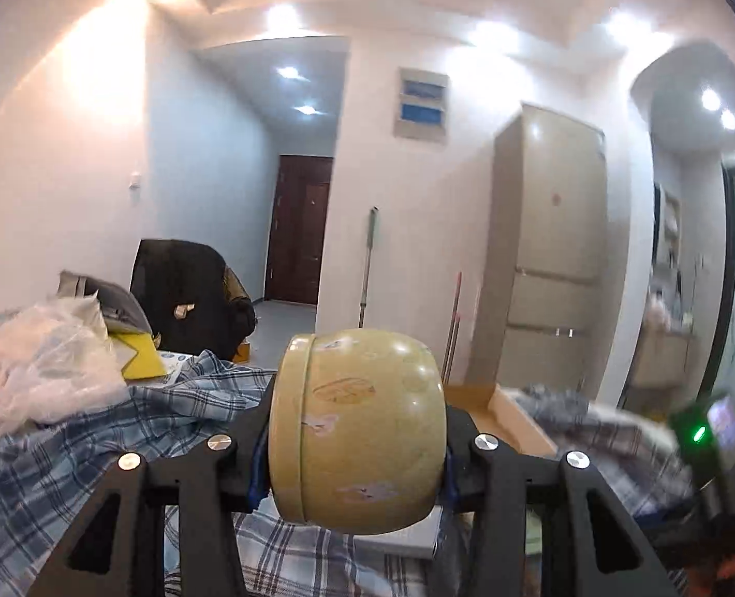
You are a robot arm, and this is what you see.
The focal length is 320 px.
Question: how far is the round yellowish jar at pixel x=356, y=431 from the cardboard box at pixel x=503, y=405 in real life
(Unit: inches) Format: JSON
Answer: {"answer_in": 17.2}

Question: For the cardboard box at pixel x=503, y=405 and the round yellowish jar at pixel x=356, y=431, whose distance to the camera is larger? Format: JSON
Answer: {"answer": "cardboard box"}

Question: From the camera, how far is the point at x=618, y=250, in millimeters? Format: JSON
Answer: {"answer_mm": 1404}

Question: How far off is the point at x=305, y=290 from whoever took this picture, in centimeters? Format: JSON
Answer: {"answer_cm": 444.6}

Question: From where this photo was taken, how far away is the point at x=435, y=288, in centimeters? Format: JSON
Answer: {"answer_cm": 180.6}

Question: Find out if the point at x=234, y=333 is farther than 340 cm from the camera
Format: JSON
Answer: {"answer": false}

